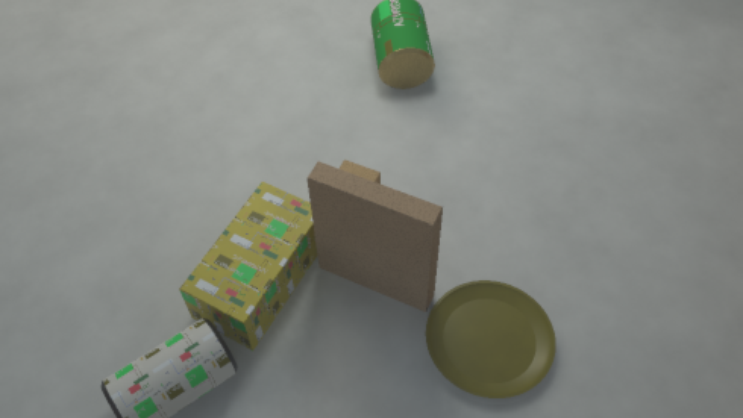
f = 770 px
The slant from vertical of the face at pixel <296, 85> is 90 deg.
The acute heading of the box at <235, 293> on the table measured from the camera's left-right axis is 62 deg.
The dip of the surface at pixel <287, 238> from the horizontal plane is 0 deg.
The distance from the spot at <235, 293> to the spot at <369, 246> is 145 millimeters.
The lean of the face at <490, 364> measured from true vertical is 90 deg.
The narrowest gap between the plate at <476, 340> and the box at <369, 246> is 5 millimeters.
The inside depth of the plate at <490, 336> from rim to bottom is 8 millimeters.
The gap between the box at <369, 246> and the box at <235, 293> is 9 millimeters.
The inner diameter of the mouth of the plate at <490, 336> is 127 millimeters.
